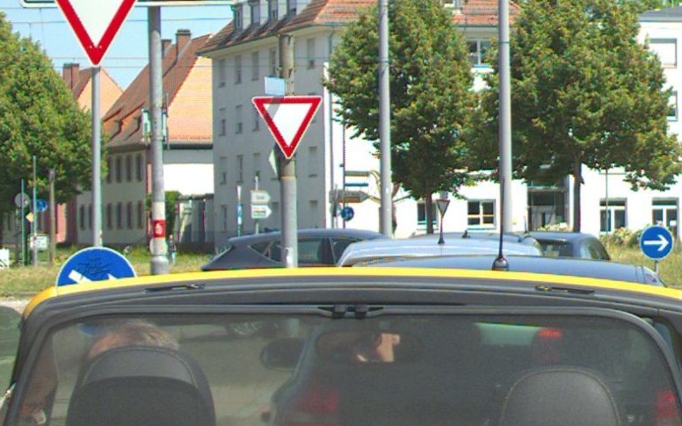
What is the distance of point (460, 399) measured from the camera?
468cm

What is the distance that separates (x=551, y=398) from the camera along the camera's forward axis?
4652 mm

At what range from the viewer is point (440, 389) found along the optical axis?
4.67m

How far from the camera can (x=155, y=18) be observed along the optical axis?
847 inches

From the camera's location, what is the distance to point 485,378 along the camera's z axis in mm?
4656

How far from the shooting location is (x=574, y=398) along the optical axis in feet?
15.3

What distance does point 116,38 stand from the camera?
2147cm

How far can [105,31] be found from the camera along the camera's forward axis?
70.7 ft
